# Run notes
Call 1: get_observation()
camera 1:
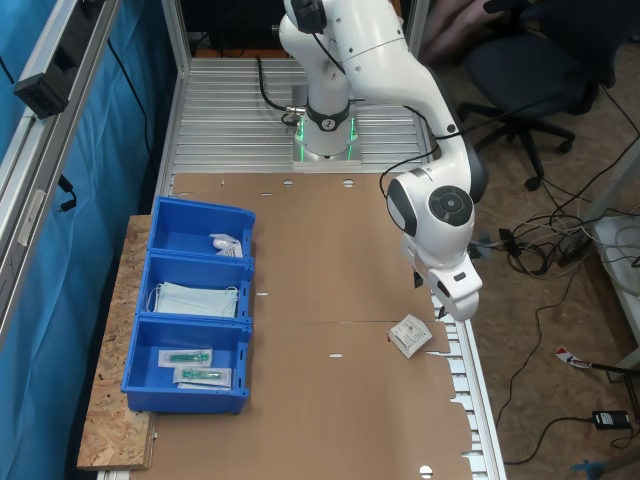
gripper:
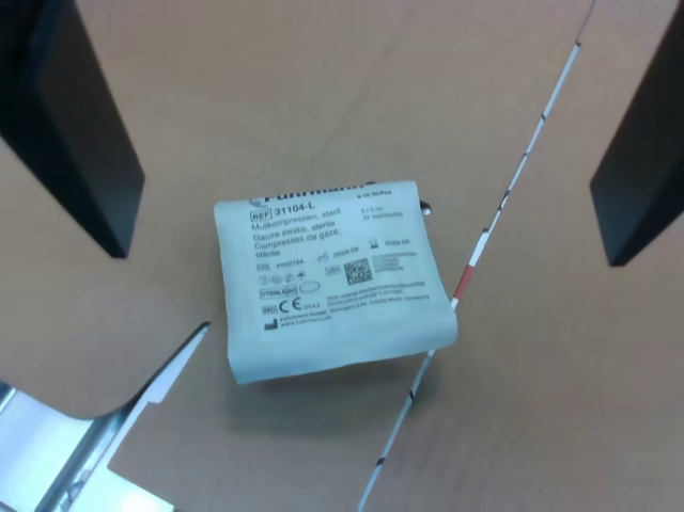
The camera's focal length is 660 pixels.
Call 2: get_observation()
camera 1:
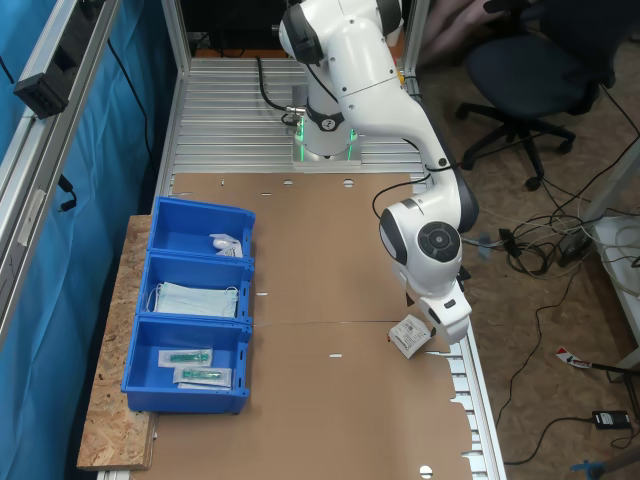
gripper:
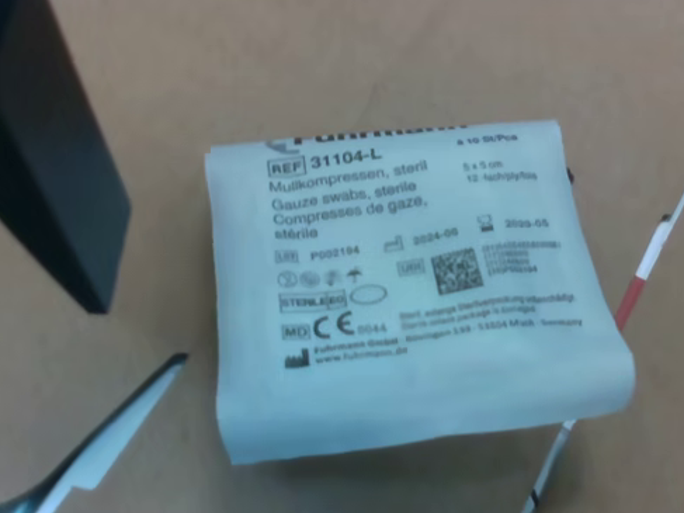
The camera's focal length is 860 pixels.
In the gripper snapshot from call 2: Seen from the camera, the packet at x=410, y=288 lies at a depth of 15.7 centimetres.
